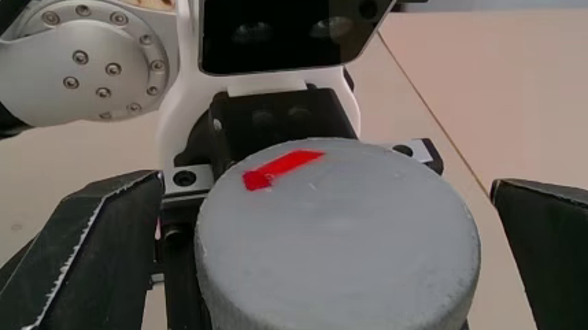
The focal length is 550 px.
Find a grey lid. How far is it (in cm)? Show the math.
Location: (340, 270)
Edges: (196, 259), (479, 259)
Size in pixels = 479 - 196 = 283 px
Real size ≈ 4.6 cm
Depth = focal length * real size / size in pixels = 550 * 4.6 / 283 = 8.9 cm
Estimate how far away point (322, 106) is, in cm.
14.3
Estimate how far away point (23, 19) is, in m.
0.181
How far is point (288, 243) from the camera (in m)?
0.088
